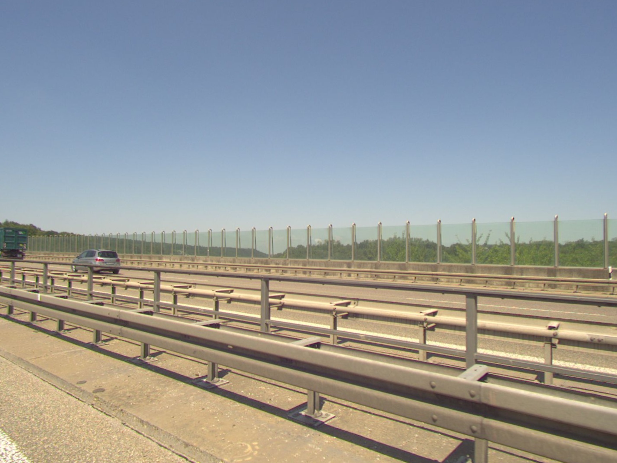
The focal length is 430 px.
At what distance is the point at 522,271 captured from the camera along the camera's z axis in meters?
22.3

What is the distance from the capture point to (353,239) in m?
29.3

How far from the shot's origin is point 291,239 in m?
33.0

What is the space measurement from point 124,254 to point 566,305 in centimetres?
2240

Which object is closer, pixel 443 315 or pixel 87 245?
pixel 443 315

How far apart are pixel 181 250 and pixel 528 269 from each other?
100ft

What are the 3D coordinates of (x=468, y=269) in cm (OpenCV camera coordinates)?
(879, 200, 2399)

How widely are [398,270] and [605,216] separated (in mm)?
10772

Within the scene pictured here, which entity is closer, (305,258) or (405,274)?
(405,274)

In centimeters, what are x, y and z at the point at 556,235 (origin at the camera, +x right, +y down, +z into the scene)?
(1210, 18, 2143)

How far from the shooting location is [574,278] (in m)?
20.8

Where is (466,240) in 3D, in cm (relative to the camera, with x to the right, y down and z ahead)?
(885, 49, 2452)

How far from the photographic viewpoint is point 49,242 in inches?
2577

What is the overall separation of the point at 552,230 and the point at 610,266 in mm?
2857

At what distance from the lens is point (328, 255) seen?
3032 cm

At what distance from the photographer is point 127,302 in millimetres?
11353

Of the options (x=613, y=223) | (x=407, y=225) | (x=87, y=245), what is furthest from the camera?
(x=87, y=245)

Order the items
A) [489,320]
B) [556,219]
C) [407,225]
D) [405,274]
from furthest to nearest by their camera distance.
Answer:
[407,225]
[405,274]
[556,219]
[489,320]

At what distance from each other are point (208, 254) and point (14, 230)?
88.2 ft

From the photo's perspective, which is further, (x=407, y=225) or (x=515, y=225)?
(x=407, y=225)

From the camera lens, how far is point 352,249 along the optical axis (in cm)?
2921

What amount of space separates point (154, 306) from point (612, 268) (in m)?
19.0

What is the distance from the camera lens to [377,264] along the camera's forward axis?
27.7 meters
